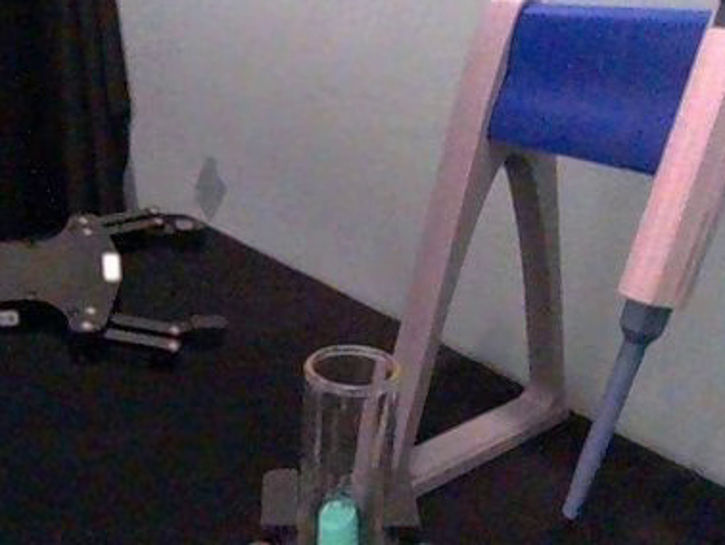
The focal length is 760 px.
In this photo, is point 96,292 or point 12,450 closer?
point 96,292

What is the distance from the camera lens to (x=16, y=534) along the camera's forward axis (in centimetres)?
38.3

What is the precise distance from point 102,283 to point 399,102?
309mm

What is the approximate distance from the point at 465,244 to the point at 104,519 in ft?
0.792

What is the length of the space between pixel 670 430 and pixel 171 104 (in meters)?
0.641

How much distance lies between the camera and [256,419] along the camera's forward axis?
0.499m

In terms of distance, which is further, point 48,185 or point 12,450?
point 48,185

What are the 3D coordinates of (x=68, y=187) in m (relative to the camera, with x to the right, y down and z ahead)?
(-0.384, -0.111, 0.954)

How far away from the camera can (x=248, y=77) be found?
745 mm

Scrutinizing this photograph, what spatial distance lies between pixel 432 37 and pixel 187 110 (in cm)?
38.7

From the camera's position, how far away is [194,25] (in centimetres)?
79.6

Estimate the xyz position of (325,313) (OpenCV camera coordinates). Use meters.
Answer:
(-0.034, 0.036, 0.659)

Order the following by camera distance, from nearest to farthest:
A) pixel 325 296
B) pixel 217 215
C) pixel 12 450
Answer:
pixel 12 450 < pixel 325 296 < pixel 217 215

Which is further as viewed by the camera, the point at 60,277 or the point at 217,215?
the point at 217,215

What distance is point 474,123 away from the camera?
14.79 inches

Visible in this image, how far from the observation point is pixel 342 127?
657 mm

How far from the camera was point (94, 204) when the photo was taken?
0.980 meters

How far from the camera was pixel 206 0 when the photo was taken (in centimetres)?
76.9

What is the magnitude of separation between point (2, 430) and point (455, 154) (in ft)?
1.089

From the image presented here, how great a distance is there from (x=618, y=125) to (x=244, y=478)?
0.913ft

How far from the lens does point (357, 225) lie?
0.673 meters

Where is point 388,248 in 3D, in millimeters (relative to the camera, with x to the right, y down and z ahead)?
(21, -21, 649)

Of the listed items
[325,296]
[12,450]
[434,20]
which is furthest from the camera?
[325,296]
